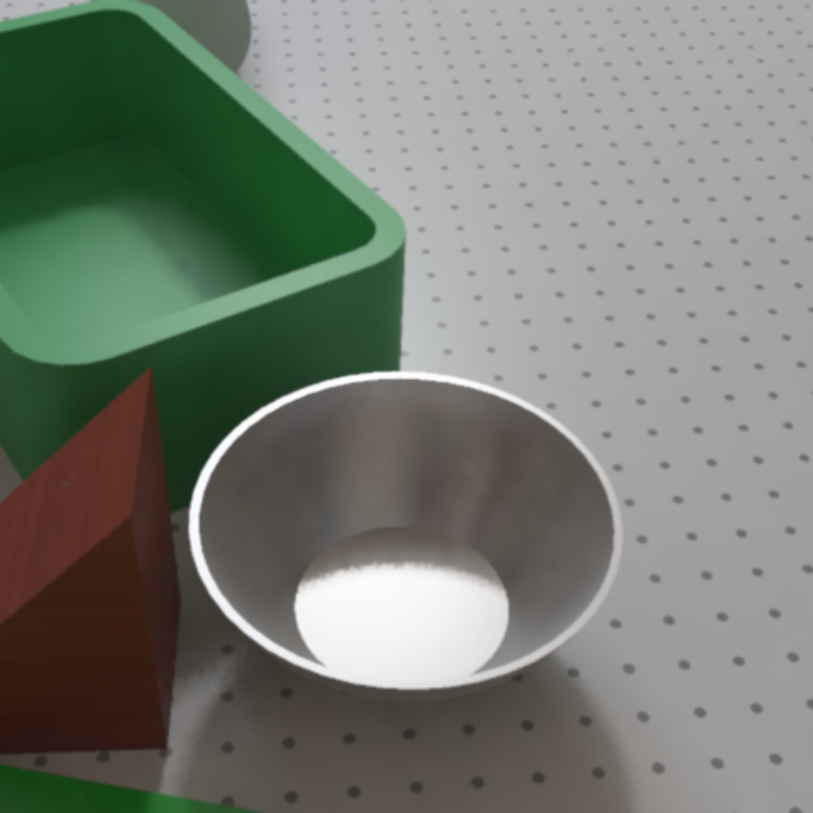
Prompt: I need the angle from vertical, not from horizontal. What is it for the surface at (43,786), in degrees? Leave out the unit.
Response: 90

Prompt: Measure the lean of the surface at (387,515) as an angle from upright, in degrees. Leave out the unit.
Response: 39

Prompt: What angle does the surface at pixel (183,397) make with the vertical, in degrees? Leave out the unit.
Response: 0

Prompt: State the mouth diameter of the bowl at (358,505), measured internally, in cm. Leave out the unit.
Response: 8.7

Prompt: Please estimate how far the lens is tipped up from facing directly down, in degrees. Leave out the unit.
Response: 49

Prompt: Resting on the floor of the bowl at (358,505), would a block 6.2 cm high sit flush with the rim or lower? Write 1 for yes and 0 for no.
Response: 0

